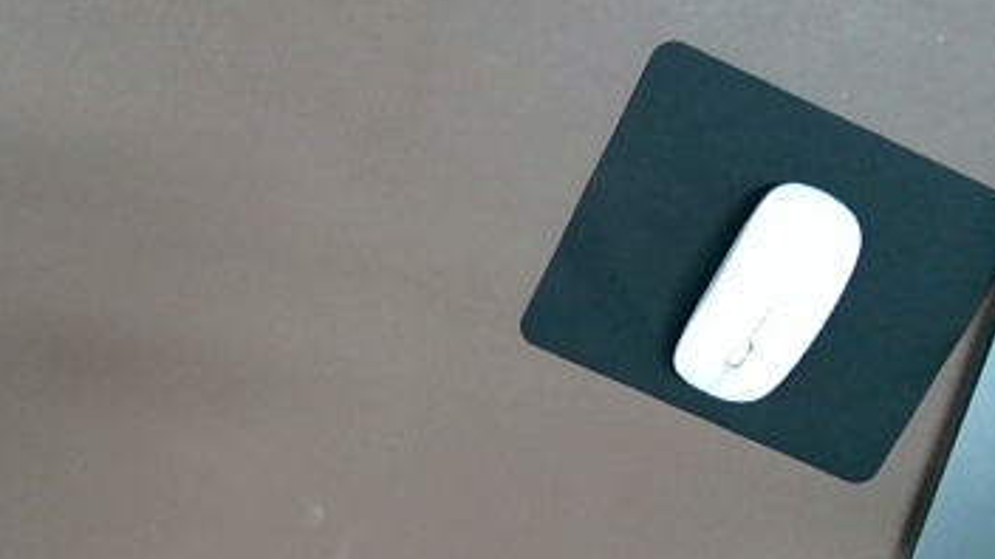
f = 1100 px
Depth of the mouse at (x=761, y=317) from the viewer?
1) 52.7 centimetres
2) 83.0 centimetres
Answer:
1
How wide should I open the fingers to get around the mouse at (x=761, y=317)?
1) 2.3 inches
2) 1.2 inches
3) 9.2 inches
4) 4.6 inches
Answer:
1
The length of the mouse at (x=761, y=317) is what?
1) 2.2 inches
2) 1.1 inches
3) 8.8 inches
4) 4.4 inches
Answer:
4
